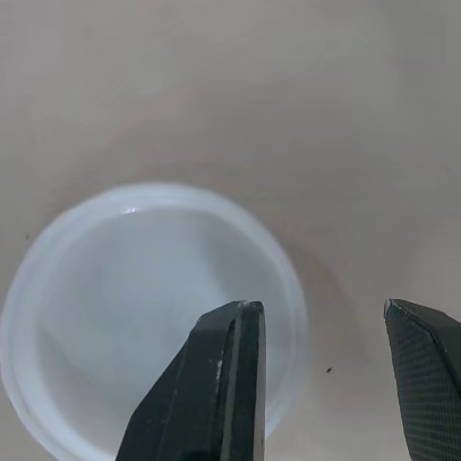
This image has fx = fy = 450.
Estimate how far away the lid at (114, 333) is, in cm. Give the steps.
Actual size ≈ 6.8 cm
Edge pixels: (0, 365), (299, 282)
Size in pixels = √((299 - 0)² + (365 - 282)²) = 310 px
Distance = focal length × actual size / size in pixels = 450 × 6.8 / 310 = 9.9 cm
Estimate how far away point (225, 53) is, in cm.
10.8
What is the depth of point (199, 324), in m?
0.081
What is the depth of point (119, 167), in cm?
10.3
